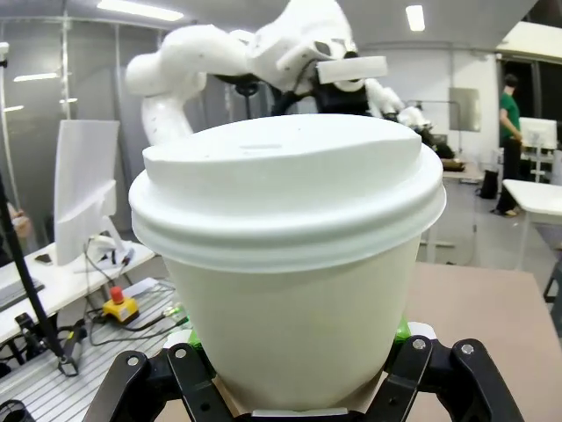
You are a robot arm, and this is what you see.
Operator: Which is farther from the spot the photo was taken from, point (56, 64) or point (516, 213)? Tell me briefly.
Robot: Point (516, 213), it's more distant.
Operator: Which is farther from the spot the photo was taken from, point (443, 82) or point (83, 233)? Tell me briefly.
Robot: Point (443, 82), it's more distant.
Operator: Which is farther from the spot the photo was taken from, point (380, 41) or point (458, 39)? Tell me briefly.
Robot: Point (380, 41), it's more distant.
Operator: How far from the camera would you say point (34, 194) is? Answer in feet. Tell me briefly.
Robot: The camera is 8.0 feet from point (34, 194).
